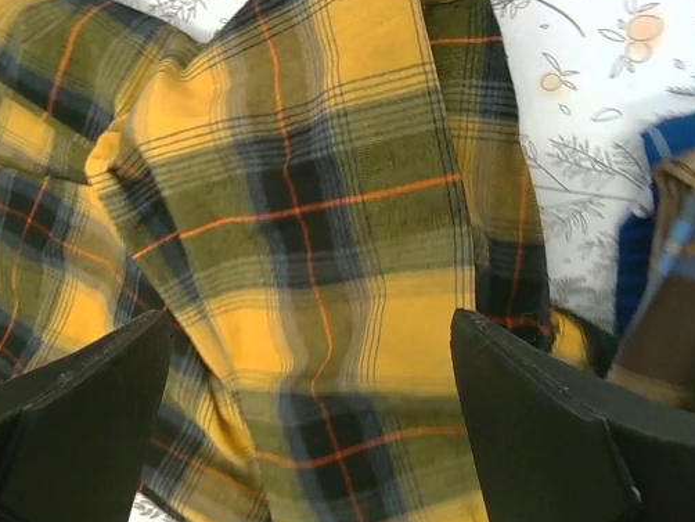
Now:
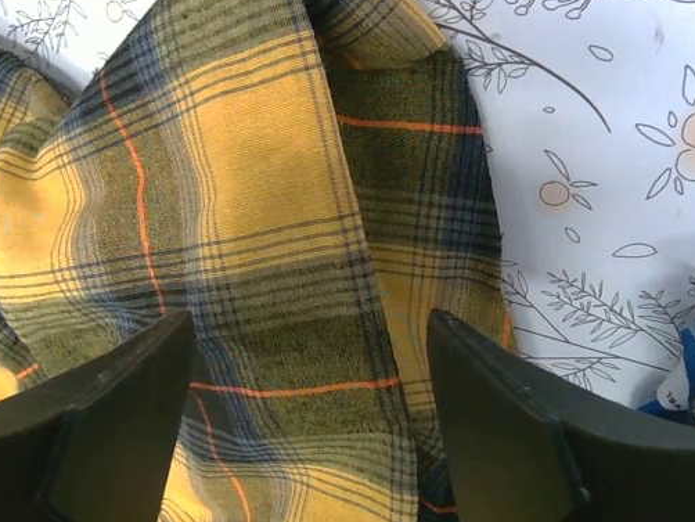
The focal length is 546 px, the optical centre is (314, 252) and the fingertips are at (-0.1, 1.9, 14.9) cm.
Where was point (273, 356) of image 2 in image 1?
[373, 165]
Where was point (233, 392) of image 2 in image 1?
[338, 204]
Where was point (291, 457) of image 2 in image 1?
[374, 270]
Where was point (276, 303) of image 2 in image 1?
[378, 125]
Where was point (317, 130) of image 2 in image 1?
[409, 10]
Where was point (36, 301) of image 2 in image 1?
[191, 151]
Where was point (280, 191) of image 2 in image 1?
[384, 49]
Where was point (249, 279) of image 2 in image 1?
[361, 108]
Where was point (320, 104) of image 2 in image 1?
out of view
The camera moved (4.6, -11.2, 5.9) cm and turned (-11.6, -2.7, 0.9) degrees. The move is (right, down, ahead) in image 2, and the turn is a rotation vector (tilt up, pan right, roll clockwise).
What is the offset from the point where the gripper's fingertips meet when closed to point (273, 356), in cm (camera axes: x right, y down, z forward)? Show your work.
Same point in image 1: (373, 165)
Lens distortion: small
Corrected for the turn = (373, 165) rotated by (11.6, 2.7, -0.9) degrees = (401, 44)
Parallax in y = 44 - 356 = -312 px
Pixels from centre = 44 - 252 = -208 px
Depth = (focal length × move down - pixels from centre × move ahead) / parallax = (546 × (-11.2) - (-208) × 5.9) / (-312) = (-6115.2 - (-1227.2)) / (-312) = -4888 / (-312) = 15.7 cm
Right of the camera = (x - centre x) × depth / focal length = (273 - 314) × 15.7 / 546 = -1.2 cm
Down from the camera = (y - centre y) × depth / focal length = (356 - 252) × 15.7 / 546 = 3.0 cm
From the fingertips = (right, down, depth) - fingertips = (-1.2, 3.0, 15.7) - (-0.1, 1.9, 14.9) = (-1.1, 1.1, 0.8) cm
Is that point where the fingertips would close? maybe
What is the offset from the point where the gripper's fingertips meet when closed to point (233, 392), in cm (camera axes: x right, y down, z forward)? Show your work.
Same point in image 1: (338, 204)
Lens distortion: small
Corrected for the turn = (338, 204) rotated by (11.6, 2.7, -0.9) degrees = (364, 88)
Parallax in y = 88 - 392 = -304 px
Pixels from centre = 88 - 252 = -164 px
Depth = (focal length × move down - pixels from centre × move ahead) / parallax = (546 × (-11.2) - (-164) × 5.9) / (-304) = (-6115.2 - (-967.6)) / (-304) = -5147.6 / (-304) = 16.9 cm
Right of the camera = (x - centre x) × depth / focal length = (233 - 314) × 16.9 / 546 = -2.5 cm
Down from the camera = (y - centre y) × depth / focal length = (392 - 252) × 16.9 / 546 = 4.3 cm
From the fingertips = (right, down, depth) - fingertips = (-2.5, 4.3, 16.9) - (-0.1, 1.9, 14.9) = (-2.4, 2.4, 2.0) cm
Is that point where the fingertips would close? no
